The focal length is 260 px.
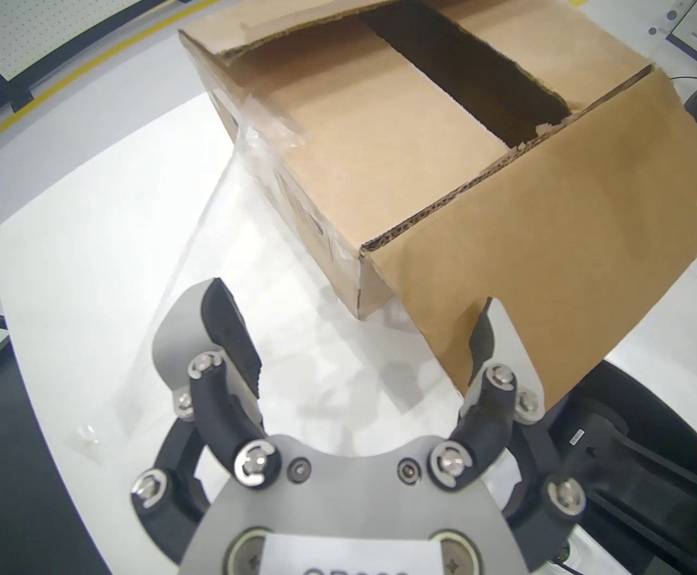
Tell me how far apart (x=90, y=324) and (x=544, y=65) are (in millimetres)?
488

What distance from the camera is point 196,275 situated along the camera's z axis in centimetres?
29.4

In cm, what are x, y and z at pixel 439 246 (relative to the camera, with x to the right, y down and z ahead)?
(4.2, -2.0, 12.6)

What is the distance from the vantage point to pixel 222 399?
0.069 metres

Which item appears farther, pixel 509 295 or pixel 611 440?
pixel 611 440

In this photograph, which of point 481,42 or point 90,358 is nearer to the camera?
point 481,42

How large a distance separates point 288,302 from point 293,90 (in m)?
0.191

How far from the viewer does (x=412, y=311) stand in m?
0.123

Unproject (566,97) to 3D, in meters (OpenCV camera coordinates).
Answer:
(0.141, -0.127, 0.158)

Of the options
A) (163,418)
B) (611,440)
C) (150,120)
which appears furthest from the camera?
(150,120)

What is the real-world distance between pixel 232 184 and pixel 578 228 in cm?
35.4

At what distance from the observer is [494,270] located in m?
0.130

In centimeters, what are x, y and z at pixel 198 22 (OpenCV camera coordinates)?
(-11.7, -20.3, 18.0)

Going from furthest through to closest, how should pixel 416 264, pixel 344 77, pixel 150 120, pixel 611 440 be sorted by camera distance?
pixel 150 120, pixel 611 440, pixel 344 77, pixel 416 264

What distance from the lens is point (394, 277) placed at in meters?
0.123

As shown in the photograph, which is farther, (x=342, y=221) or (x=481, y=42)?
(x=481, y=42)

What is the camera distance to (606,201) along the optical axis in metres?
0.142

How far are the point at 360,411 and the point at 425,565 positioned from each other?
0.731ft

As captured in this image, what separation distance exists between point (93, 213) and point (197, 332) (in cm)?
39.1

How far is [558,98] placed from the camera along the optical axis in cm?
16.0

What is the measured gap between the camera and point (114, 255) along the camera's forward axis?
0.988ft

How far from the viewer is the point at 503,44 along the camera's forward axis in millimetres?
179

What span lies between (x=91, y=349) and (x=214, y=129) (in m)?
0.319
